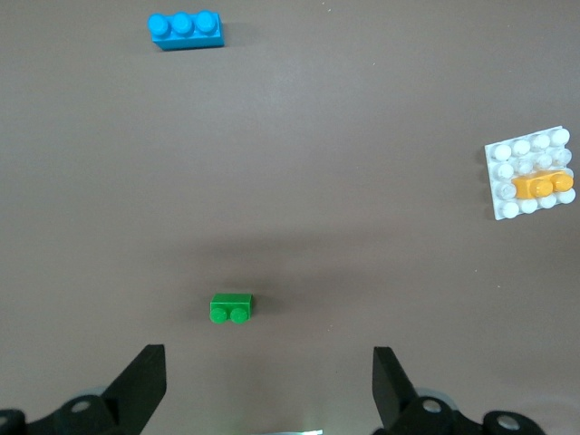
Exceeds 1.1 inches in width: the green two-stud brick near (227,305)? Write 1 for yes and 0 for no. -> 1
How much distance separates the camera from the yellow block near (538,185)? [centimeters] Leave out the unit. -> 54.3
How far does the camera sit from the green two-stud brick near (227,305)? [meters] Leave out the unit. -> 0.557
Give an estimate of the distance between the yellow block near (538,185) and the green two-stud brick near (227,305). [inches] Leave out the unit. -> 20.6
